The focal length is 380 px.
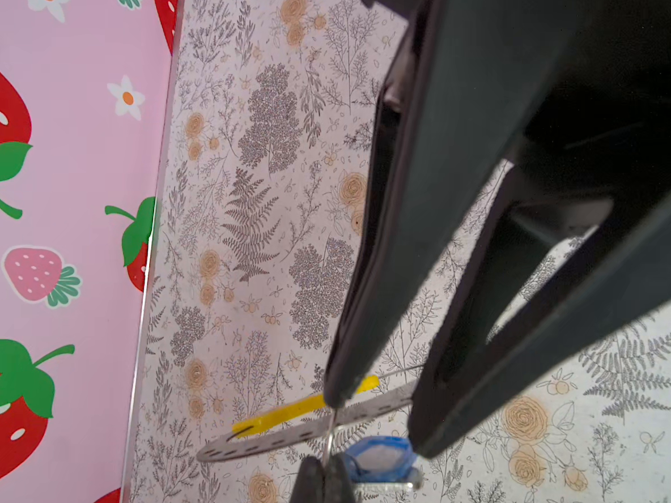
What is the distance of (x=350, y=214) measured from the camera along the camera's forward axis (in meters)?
0.47

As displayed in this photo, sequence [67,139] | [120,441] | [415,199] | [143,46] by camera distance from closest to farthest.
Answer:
[415,199] → [67,139] → [120,441] → [143,46]

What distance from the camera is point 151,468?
0.54 m

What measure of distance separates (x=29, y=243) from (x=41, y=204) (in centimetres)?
5.1

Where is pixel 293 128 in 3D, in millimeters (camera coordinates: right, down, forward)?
(-59, -156, 522)

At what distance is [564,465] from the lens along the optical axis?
344 mm

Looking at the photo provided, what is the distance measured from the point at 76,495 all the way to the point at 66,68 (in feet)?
1.84

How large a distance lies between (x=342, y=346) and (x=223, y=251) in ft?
1.61

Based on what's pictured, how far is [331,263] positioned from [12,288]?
397 mm

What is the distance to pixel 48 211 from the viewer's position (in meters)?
0.50

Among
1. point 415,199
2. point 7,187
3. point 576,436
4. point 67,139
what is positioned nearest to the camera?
point 415,199

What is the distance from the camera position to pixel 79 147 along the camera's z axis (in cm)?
53.3

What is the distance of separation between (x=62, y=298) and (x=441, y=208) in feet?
1.97

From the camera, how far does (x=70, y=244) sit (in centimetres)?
52.2

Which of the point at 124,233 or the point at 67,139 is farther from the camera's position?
the point at 124,233

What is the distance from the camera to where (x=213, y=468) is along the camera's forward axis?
49.5 cm

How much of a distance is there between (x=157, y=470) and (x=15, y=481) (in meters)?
0.17

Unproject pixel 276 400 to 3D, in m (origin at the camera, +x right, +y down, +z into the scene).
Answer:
(-0.074, 0.175, 0.471)

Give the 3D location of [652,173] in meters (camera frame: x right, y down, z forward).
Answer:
(0.051, -0.012, 0.063)

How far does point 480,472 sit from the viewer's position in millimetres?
370

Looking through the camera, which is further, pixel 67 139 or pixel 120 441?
pixel 120 441

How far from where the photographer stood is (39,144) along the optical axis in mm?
488

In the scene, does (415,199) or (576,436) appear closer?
(415,199)
